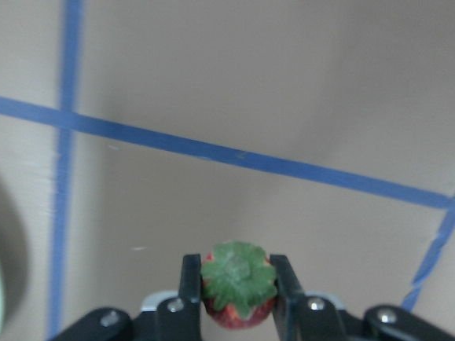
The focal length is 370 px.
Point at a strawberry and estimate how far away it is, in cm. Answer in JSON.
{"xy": [239, 290], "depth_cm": 12.9}
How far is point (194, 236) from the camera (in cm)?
22.5
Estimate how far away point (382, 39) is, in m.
0.19
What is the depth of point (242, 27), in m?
0.18
